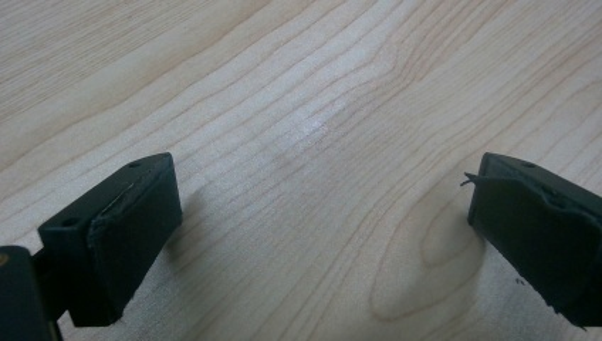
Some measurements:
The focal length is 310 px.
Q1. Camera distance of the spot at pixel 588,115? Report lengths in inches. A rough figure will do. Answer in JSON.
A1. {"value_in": 4}

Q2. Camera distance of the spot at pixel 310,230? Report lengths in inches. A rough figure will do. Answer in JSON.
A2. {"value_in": 4}

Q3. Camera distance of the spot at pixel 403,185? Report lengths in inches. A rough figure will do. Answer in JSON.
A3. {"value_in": 4}

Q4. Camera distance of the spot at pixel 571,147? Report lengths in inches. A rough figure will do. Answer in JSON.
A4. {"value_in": 4}

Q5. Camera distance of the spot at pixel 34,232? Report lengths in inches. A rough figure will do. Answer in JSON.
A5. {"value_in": 4}

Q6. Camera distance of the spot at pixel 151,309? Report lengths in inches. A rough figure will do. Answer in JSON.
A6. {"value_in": 3}

